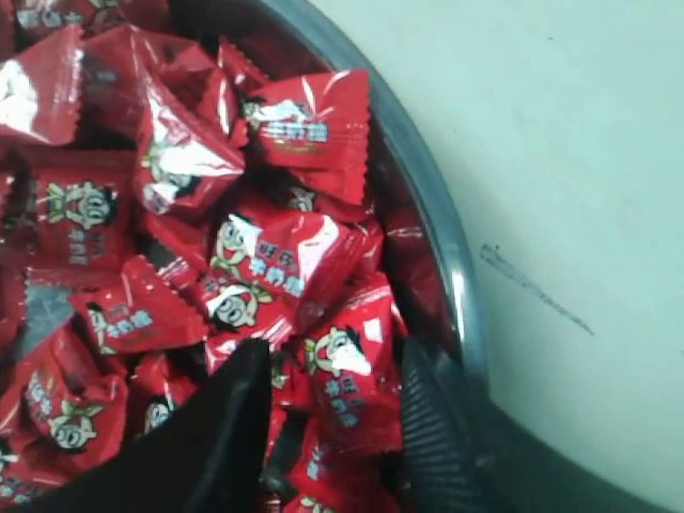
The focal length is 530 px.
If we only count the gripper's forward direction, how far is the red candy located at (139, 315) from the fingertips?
around 1.6 cm
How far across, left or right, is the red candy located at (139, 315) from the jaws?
left 4.9 cm
